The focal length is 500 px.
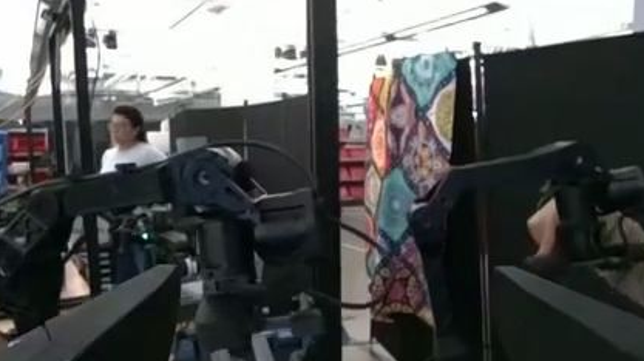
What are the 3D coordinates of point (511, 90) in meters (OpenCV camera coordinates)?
(0.841, -0.400, 2.294)

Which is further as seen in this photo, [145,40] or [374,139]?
[145,40]

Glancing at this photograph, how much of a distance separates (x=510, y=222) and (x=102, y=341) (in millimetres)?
2463

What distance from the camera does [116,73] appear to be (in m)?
5.203

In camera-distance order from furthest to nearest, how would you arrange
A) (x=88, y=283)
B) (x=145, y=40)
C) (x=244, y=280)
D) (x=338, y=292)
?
(x=145, y=40) > (x=88, y=283) > (x=338, y=292) > (x=244, y=280)

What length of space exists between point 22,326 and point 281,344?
304 millimetres

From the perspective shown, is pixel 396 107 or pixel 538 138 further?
pixel 396 107

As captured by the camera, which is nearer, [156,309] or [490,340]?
[156,309]

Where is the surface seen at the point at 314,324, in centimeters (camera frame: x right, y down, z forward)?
(-0.9, 14.7, 50.3)

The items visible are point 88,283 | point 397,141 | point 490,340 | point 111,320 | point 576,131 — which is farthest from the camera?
point 397,141

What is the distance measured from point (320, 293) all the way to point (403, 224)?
2.082m

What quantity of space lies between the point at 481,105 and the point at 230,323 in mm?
2162

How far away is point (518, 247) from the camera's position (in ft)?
7.661

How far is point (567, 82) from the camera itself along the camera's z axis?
2.106 metres

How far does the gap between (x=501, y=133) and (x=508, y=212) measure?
365mm

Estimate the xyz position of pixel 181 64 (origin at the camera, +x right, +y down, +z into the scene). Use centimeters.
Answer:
(-151.1, -124.3, 533.2)

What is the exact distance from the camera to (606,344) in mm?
74

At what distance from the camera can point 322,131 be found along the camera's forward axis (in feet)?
2.272

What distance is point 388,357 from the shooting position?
3137mm

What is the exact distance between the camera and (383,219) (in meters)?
2.886

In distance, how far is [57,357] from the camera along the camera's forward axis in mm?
63

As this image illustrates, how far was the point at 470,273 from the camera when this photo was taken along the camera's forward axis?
8.336 ft

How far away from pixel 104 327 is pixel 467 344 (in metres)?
2.772
